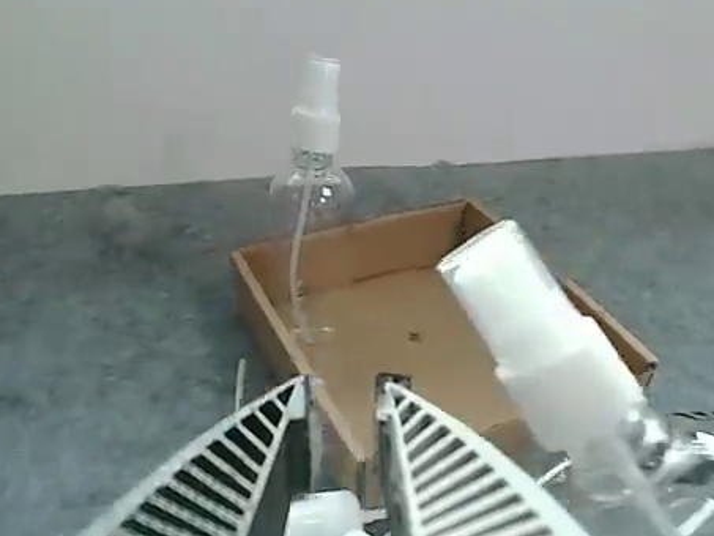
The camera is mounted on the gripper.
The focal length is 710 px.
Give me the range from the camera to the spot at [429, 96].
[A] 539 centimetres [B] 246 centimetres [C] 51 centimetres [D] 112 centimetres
[C] 51 centimetres
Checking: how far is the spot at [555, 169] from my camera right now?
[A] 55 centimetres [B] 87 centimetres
[A] 55 centimetres
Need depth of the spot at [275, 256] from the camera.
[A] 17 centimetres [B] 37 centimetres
[B] 37 centimetres
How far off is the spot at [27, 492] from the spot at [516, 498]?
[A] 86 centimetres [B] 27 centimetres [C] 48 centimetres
[B] 27 centimetres
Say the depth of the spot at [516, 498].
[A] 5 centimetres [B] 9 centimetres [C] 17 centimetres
[B] 9 centimetres
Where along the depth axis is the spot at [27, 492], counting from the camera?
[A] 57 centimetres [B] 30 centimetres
[B] 30 centimetres
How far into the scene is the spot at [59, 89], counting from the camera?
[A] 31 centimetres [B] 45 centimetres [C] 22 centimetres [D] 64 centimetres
[B] 45 centimetres
